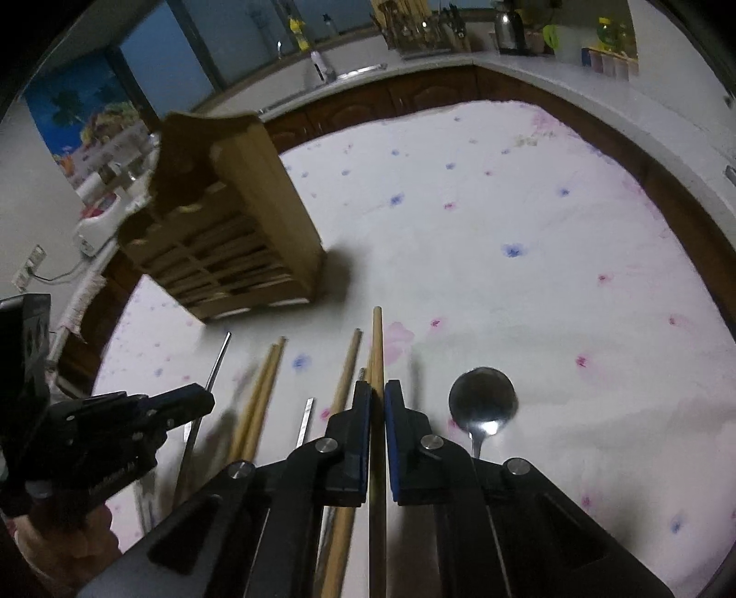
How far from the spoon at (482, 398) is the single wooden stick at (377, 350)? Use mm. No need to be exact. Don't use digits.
fifty-eight millimetres
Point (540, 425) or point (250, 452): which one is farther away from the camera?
point (250, 452)
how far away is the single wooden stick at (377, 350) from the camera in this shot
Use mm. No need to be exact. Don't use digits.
one hundred forty-one millimetres
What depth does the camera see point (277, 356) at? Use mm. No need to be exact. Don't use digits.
two hundred millimetres
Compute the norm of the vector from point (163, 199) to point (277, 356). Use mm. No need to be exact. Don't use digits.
one hundred forty-seven millimetres
